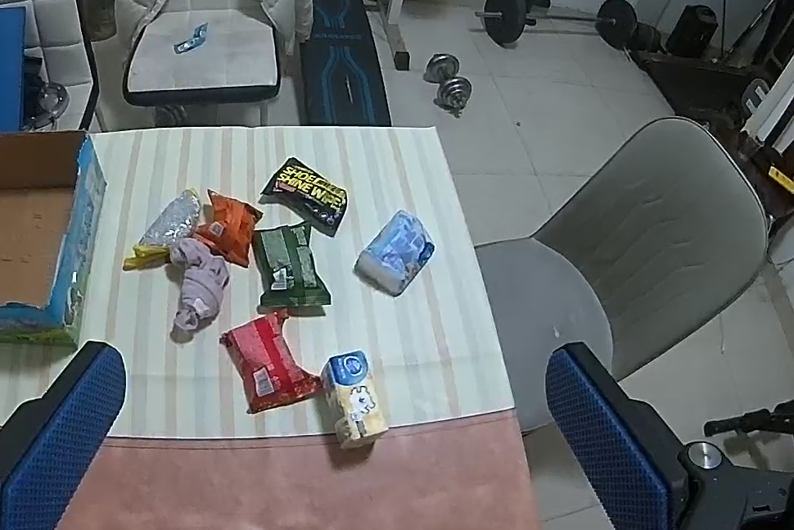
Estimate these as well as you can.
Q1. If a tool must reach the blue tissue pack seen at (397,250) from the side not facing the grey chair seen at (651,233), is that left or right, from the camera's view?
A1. left

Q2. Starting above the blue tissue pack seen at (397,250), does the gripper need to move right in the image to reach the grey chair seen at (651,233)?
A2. yes

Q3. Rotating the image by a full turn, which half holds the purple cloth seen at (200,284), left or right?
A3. left

